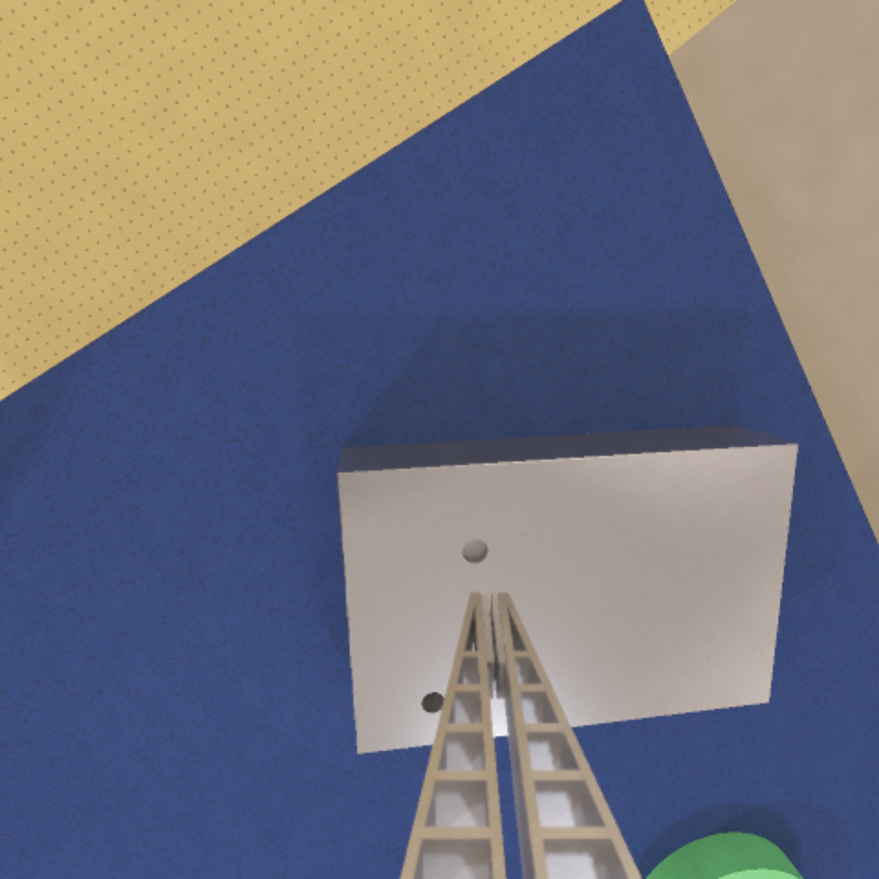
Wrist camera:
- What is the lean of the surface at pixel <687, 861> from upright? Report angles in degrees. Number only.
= 0
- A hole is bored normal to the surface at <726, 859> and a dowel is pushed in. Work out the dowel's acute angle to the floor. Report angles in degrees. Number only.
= 0
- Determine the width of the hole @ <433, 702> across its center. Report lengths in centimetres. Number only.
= 1.0
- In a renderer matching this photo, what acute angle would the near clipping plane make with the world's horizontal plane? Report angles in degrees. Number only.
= 15
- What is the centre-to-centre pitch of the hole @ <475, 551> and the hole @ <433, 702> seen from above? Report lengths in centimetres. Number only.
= 7.3
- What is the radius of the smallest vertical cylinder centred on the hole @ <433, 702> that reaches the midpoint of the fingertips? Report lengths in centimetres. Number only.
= 9.5
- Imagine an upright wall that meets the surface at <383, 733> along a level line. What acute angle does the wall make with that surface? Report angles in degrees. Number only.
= 90
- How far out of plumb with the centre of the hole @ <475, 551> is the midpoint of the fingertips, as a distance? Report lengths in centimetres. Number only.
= 2.8
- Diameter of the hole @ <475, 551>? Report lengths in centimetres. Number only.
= 1.1
